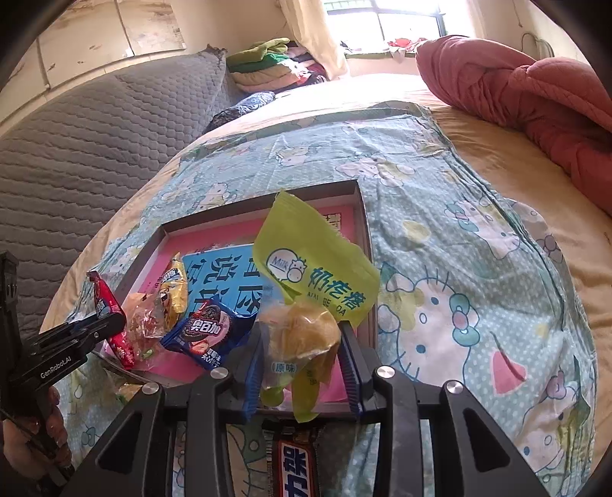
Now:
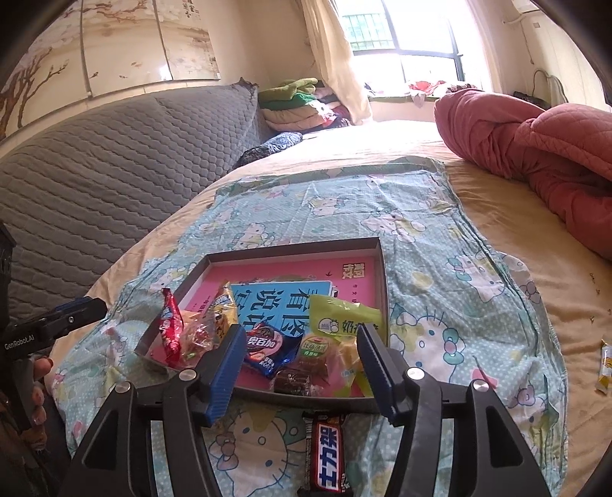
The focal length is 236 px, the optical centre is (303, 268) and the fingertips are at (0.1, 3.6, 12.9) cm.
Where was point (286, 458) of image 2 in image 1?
[249, 479]
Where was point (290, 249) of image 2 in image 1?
[251, 203]
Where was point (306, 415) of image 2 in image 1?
[267, 425]
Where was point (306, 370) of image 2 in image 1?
[263, 363]
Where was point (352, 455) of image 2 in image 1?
[331, 481]
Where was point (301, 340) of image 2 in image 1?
[253, 322]
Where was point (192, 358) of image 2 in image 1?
[151, 356]
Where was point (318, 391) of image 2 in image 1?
[278, 394]
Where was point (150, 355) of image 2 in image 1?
[105, 355]
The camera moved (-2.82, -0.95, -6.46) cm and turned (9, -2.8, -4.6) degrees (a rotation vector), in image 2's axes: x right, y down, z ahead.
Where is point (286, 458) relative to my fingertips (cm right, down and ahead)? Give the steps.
Match in image 1: (249, 479)
Lens distortion: too large to triangulate
Estimated depth ≈ 14.7 cm
Right of the camera ≈ -1.4 cm
Down from the camera ≈ 15.8 cm
From the fingertips = (right, down, depth) - fingertips = (-1.4, 15.8, 14.7) - (0.1, 3.6, 12.9) = (-1.5, 12.2, 1.8) cm
Between the fingers? no
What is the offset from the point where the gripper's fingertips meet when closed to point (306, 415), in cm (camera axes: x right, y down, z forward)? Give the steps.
Match in image 1: (267, 425)
Lens distortion: large, but it mostly cancels out here
Corrected for the turn = (267, 425) rotated by (-9, 2.8, 4.6) degrees = (259, 480)
Disparity in y = 480 - 415 = 65 px
Pixels from centre = 480 - 268 = 212 px
Depth = (focal length * move down - pixels from centre * move ahead) / disparity = (236 * (-0.95) - 212 * (-6.46)) / 65 = (-224.2 - (-1369.52)) / 65 = 1145.32 / 65 = 17.6 cm
Right of the camera ≈ 0.3 cm
Down from the camera ≈ 12.8 cm
From the fingertips = (right, down, depth) - fingertips = (0.3, 12.8, 17.6) - (0.1, 3.6, 12.9) = (0.2, 9.2, 4.7) cm
Between the fingers? no
